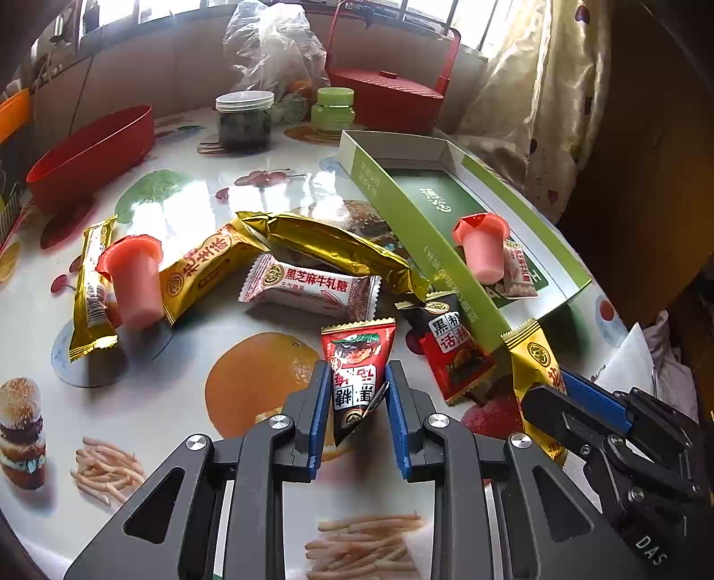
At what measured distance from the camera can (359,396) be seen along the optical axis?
0.110 m

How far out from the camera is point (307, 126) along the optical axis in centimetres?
33.1

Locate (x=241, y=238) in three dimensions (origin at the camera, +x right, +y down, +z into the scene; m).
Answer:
(-0.069, -0.037, 0.155)

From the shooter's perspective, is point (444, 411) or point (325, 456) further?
point (444, 411)

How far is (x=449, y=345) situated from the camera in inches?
5.50

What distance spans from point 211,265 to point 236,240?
2.1cm

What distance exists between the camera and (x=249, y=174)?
23.1 cm

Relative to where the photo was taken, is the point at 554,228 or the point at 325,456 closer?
the point at 325,456

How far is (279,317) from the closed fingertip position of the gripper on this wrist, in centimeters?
5.3

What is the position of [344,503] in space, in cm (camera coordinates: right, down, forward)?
(-0.5, 9.4, 10.1)

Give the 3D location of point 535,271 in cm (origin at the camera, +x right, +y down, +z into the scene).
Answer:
(17.3, -2.7, 22.1)

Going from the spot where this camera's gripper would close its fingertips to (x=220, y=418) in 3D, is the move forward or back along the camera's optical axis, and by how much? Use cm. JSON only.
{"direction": "back", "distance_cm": 1.8}

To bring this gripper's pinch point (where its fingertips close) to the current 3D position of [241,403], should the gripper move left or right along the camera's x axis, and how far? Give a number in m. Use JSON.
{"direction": "left", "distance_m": 0.055}

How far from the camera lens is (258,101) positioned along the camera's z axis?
0.752 feet

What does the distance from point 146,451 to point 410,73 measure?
30.27 inches

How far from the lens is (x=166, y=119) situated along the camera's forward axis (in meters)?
0.325

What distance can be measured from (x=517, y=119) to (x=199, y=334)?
0.851 metres

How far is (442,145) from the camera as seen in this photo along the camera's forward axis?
0.985 feet

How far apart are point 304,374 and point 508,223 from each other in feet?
0.842

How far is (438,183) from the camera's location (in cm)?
28.1

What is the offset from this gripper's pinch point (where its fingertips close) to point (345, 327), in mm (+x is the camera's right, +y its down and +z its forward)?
(-5, -21, 8)

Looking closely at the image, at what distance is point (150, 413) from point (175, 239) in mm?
126

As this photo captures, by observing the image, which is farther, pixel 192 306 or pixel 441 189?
pixel 441 189

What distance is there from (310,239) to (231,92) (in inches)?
13.55

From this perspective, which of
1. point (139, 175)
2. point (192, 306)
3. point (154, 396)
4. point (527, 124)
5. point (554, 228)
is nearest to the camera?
point (154, 396)

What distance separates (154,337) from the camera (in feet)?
0.413

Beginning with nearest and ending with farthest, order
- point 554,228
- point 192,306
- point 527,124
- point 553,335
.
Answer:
point 192,306 → point 553,335 → point 554,228 → point 527,124
